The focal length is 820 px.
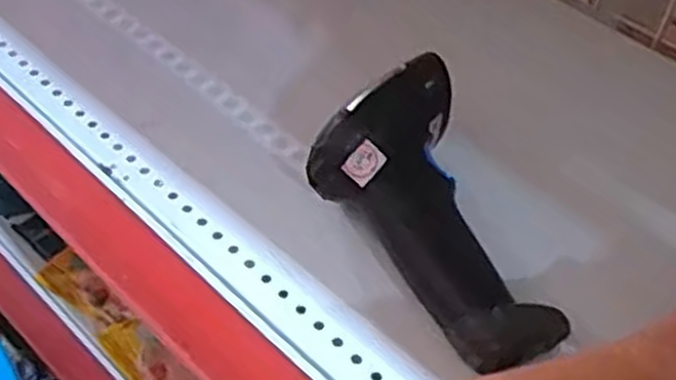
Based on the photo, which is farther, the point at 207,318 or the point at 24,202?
the point at 207,318

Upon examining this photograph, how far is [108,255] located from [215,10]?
0.907 ft

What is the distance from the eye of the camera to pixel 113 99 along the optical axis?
2.449ft

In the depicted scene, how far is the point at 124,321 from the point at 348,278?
317 mm

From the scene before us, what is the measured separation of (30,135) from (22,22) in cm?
13.4

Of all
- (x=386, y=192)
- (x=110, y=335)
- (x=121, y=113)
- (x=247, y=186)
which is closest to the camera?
(x=386, y=192)

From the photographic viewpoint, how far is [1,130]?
2.395 ft

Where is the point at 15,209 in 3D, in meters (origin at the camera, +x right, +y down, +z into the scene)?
(-0.305, 0.018, 0.767)

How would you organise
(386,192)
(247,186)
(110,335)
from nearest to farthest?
(386,192), (110,335), (247,186)

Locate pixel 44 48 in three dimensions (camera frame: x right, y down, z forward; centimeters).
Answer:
(-24.7, -11.9, 68.0)

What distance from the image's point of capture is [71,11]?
686 millimetres

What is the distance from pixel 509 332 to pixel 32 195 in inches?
21.73

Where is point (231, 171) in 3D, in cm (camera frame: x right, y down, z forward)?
(-11.1, -2.0, 84.8)

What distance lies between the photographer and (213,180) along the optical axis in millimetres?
845

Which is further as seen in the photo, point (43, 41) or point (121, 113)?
point (121, 113)

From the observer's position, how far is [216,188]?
2.787 feet

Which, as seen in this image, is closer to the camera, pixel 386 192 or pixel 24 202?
pixel 386 192

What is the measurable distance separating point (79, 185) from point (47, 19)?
0.193 m

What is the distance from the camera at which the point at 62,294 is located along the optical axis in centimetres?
71.3

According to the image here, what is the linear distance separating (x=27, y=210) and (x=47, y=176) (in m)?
0.038

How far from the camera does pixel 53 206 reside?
80.1 centimetres

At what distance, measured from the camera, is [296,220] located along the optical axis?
89.9 centimetres

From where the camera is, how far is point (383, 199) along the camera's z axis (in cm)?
41.7
